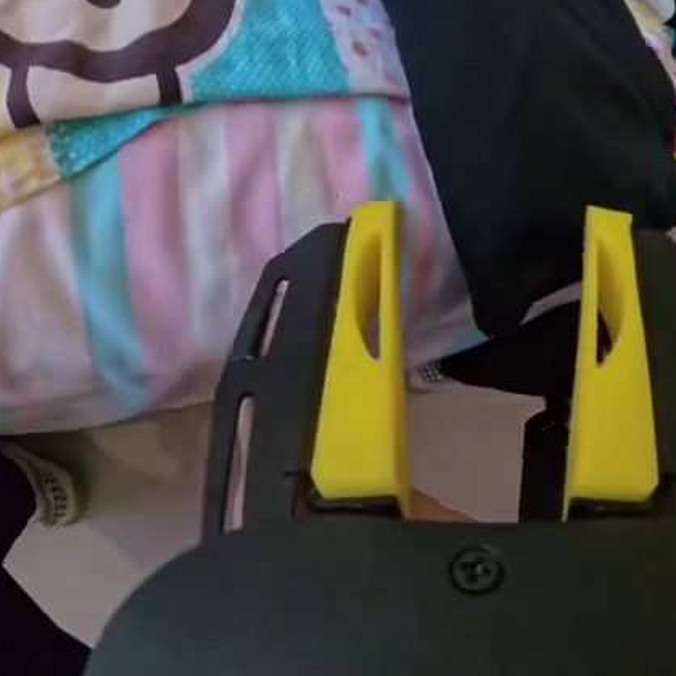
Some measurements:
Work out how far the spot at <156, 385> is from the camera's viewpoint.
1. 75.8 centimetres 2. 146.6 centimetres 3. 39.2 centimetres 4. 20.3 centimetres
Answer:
4.
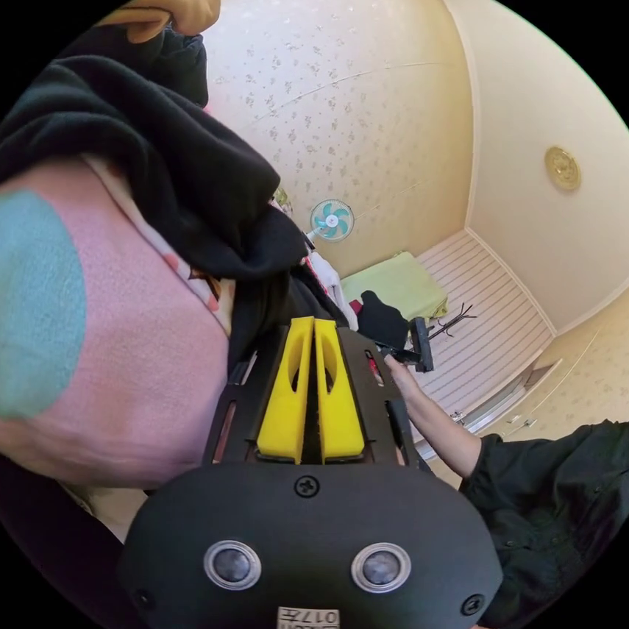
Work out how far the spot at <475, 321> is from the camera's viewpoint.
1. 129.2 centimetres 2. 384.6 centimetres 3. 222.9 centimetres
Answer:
3.
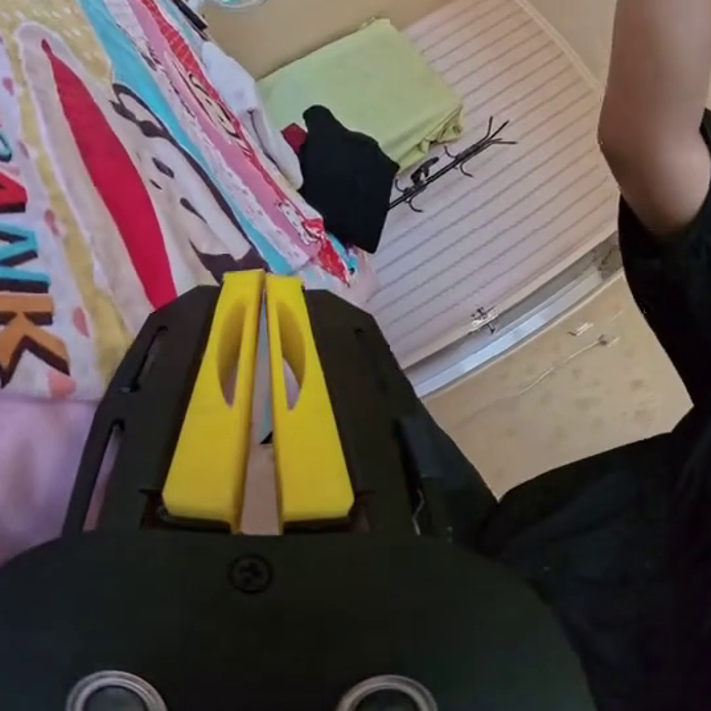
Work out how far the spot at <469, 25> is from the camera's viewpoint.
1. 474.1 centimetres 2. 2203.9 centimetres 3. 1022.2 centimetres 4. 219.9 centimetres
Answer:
4.
